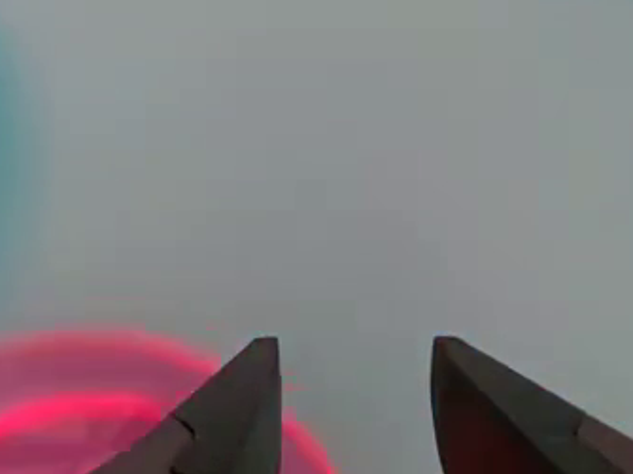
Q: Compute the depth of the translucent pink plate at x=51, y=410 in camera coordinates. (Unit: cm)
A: 17.4 centimetres
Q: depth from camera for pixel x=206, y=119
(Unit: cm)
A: 19.6 centimetres
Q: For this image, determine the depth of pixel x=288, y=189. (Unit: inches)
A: 7.5 inches
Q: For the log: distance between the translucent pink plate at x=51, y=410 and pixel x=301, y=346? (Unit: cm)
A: 7.6 centimetres
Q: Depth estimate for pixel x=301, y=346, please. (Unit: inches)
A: 7.1 inches
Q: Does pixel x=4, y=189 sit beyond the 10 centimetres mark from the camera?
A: yep
